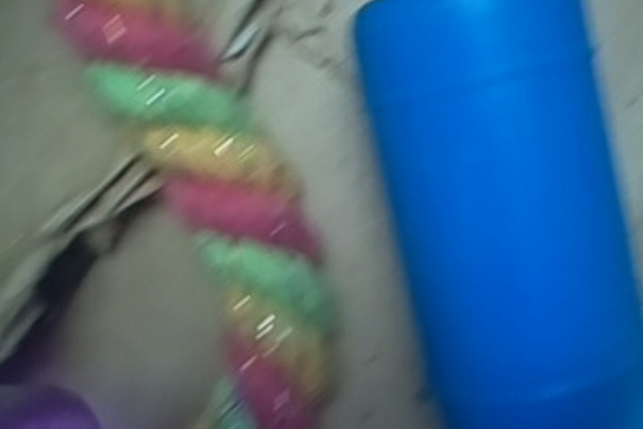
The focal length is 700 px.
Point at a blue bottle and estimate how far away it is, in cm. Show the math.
Location: (474, 56)
Edge pixels: (422, 342), (636, 300)
Size in pixels = √((636 − 422)² + (342 − 300)²) = 218 px
Real size ≈ 3.1 cm
Distance from the camera = focal length × real size / size in pixels = 700 × 3.1 / 218 = 10.0 cm
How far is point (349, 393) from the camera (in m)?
0.119
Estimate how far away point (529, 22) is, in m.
0.091
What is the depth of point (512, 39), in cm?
9.1
